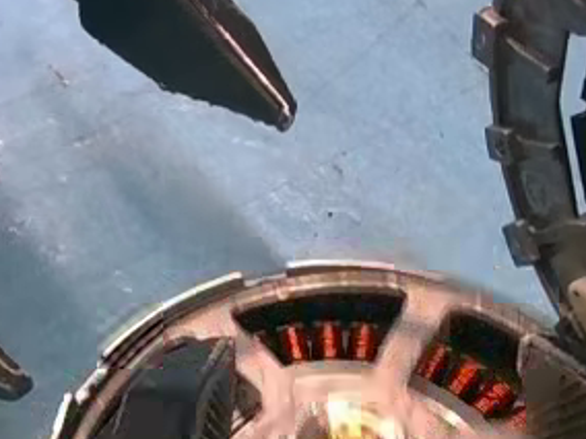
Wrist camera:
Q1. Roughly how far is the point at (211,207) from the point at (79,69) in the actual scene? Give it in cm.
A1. Roughly 6.6 centimetres in a straight line.

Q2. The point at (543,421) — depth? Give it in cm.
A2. Somewhere near 10.1 centimetres.

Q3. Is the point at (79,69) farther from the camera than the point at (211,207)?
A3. yes

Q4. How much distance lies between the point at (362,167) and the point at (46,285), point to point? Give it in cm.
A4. Somewhere around 8.3 centimetres.

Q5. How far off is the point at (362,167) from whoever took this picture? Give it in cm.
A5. I'd say 20.9 centimetres.

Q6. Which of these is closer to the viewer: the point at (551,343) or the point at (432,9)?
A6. The nearer one is the point at (551,343).

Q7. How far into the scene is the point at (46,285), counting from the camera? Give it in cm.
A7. The point at (46,285) sits about 18.1 centimetres away.

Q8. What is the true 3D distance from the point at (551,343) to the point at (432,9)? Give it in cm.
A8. About 17.3 centimetres apart.

